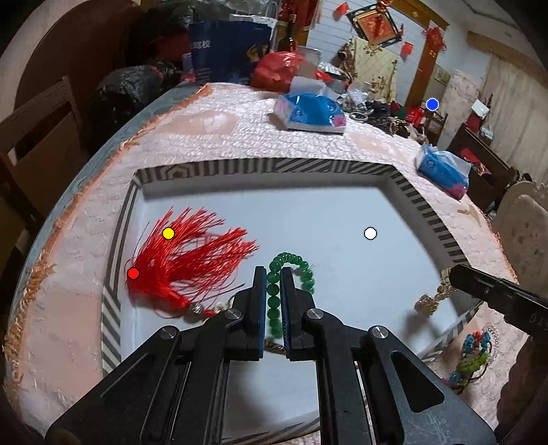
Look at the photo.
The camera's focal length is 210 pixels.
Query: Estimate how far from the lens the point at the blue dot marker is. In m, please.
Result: 2.29 metres
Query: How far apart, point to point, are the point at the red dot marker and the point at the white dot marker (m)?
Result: 0.23 metres
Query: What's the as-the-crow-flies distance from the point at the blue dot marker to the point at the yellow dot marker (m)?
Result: 4.00 metres
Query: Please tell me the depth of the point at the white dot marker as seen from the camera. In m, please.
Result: 0.21 metres
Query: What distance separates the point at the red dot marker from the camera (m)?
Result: 0.13 metres
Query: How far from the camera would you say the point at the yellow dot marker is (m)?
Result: 0.17 metres
